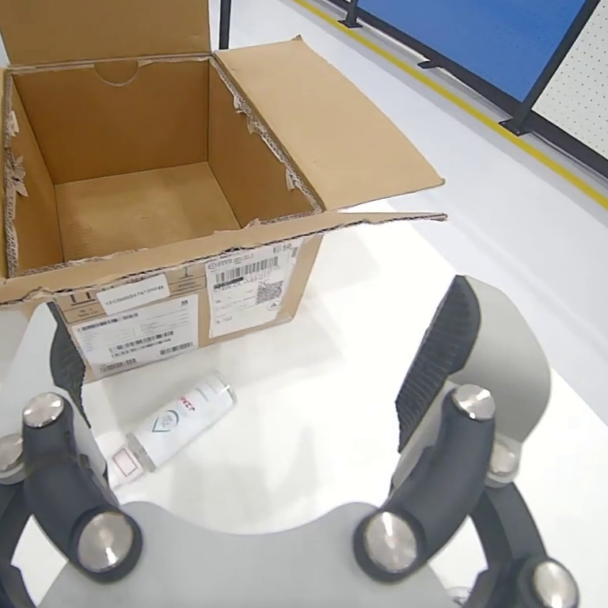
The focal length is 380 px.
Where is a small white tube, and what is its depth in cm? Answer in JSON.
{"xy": [177, 422], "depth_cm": 34.1}
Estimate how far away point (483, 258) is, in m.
1.400
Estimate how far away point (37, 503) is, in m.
0.066
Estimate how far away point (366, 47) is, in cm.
251.6
